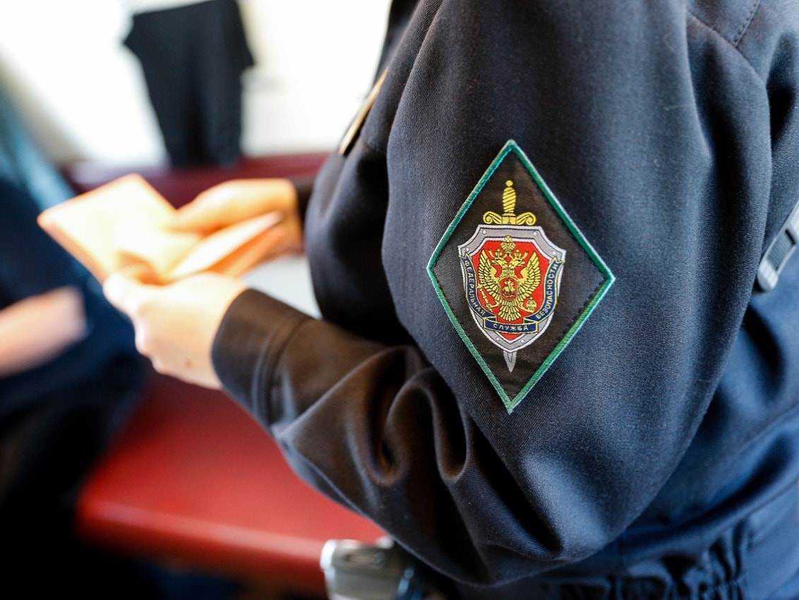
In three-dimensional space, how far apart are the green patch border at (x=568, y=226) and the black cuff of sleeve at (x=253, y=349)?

249 mm.

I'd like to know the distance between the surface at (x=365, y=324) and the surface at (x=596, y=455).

201 mm.

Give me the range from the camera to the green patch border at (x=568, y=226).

344 mm.

